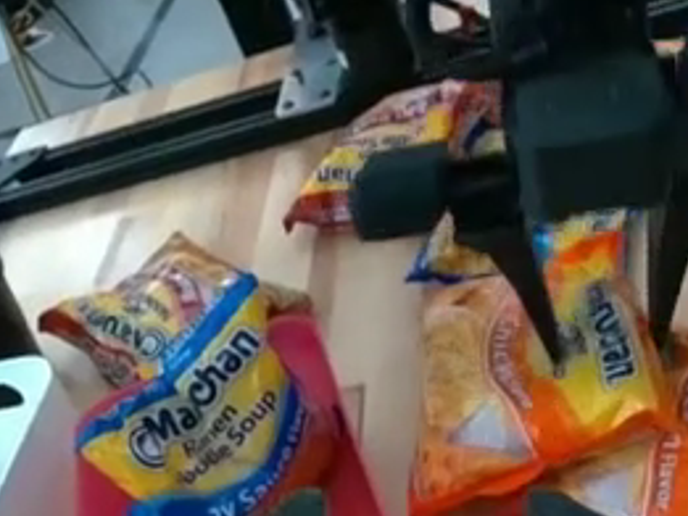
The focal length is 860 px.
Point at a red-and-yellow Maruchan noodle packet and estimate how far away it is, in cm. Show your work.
Position in the image: (520, 412)
Edges: (426, 406), (648, 331)
Apparent size = sqrt((648 - 426)^2 + (406 - 331)^2) = 234 px
Physical size: about 10.1 cm
Distance = focal length * physical size / apparent size = 860 * 10.1 / 234 = 37.1 cm
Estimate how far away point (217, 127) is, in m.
0.721
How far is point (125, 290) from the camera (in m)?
0.533
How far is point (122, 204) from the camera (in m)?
0.709
